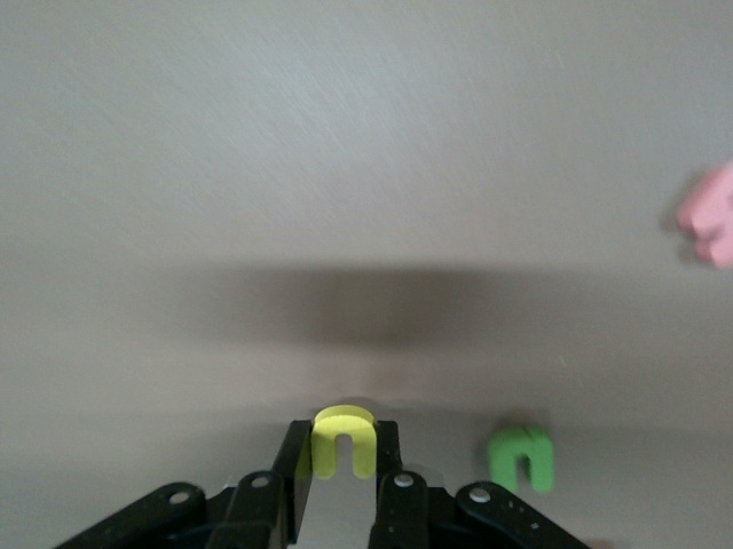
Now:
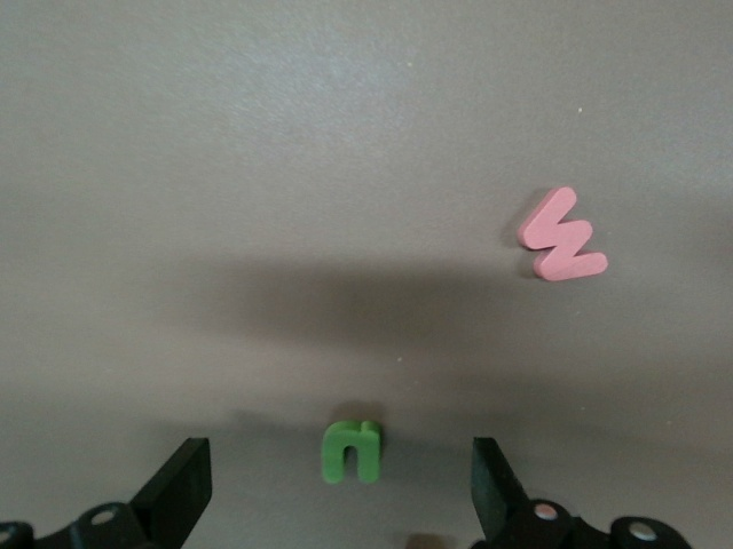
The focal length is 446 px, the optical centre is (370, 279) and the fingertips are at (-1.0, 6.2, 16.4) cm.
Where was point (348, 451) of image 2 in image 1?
[518, 460]
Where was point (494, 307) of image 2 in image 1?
[661, 299]
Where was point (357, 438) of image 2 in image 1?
[529, 447]
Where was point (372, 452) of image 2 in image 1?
[546, 460]
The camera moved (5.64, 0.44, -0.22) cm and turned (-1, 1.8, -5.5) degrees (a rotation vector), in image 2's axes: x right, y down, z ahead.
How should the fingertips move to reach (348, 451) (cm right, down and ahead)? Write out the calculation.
In image 1: (518, 460)
Lens distortion: small
Without the rotation = (518, 460) rotated by (1, -1.8, 5.5) degrees = (484, 462)
Disparity in x = 484 − 348 = 136 px
Pixels from centre = 484 − 370 = 114 px
Depth = (focal length × move right − pixels from centre × move ahead) / disparity = (446 × 5.64 − 114 × (-0.22)) / 136 = (2515.44 − (-25.08)) / 136 = 2540.52 / 136 = 18.7 cm
Right of the camera = (x − centre x) × depth / focal length = (348 − 370) × 18.7 / 446 = -0.9 cm
Down from the camera = (y − centre y) × depth / focal length = (451 − 279) × 18.7 / 446 = 7.2 cm
Offset = (right, down, depth) − fingertips = (-0.9, 7.2, 18.7) − (-1.0, 6.2, 16.4) = (0.1, 1.0, 2.3) cm
Between the fingers? no
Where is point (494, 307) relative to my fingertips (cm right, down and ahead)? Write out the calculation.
In image 1: (661, 299)
Lens distortion: small
Without the rotation = (661, 299) rotated by (1, -1.8, 5.5) degrees = (638, 317)
Disparity in x = 638 − 494 = 144 px
Pixels from centre = 638 − 370 = 268 px
Depth = (focal length × move right − pixels from centre × move ahead) / disparity = (446 × 5.64 − 268 × (-0.22)) / 144 = (2515.44 − (-58.96)) / 144 = 2574.4 / 144 = 17.9 cm
Right of the camera = (x − centre x) × depth / focal length = (494 − 370) × 17.9 / 446 = 5.0 cm
Down from the camera = (y − centre y) × depth / focal length = (307 − 279) × 17.9 / 446 = 1.1 cm
Offset = (right, down, depth) − fingertips = (5.0, 1.1, 17.9) − (-1.0, 6.2, 16.4) = (6.0, -5.1, 1.5) cm
Between the fingers? no
